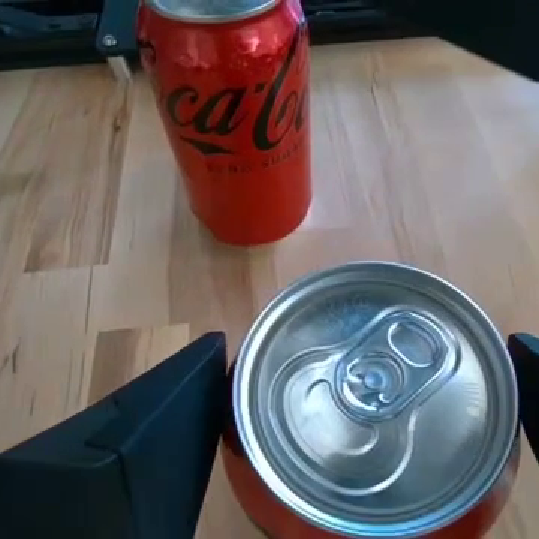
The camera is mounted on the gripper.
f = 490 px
How far do you have to raise or lower the gripper, in its own frame, to point straight at the red cola can located at (367, 404), in inches? Leave out the unit. Use signs: + is up.
Answer:
-0.1
How far does the red cola can located at (367, 404) lie from the point of view of this shot, in inches? Leave out the unit.
Answer:
3.8
